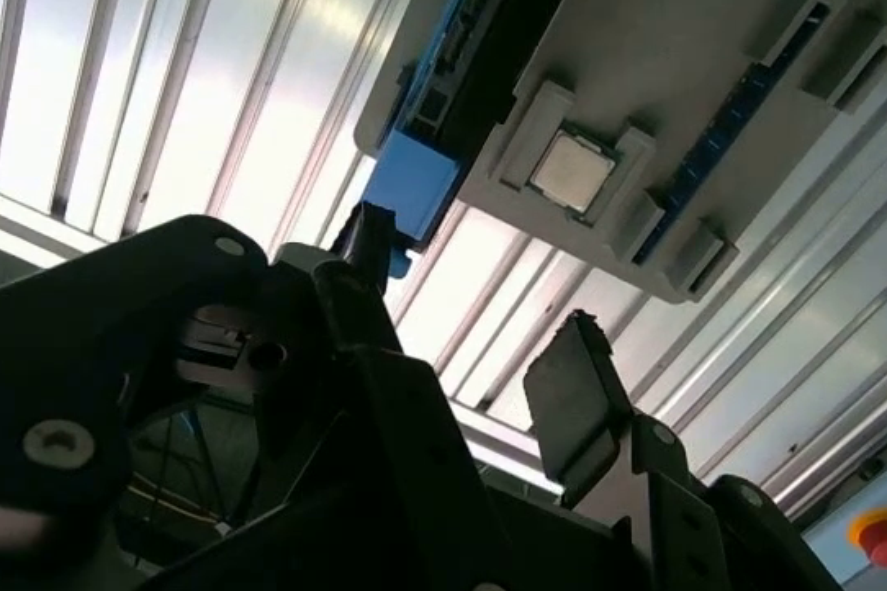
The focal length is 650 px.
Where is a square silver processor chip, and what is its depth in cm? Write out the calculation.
Pixel: (573, 169)
Edges: (555, 200), (589, 142)
Size in pixels = sqrt((589 - 555)^2 + (200 - 142)^2) = 67 px
Actual size: about 3.2 cm
Distance = focal length * actual size / size in pixels = 650 * 3.2 / 67 = 31.0 cm
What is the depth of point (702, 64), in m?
0.304
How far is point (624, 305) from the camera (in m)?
0.383
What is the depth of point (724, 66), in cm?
30.4
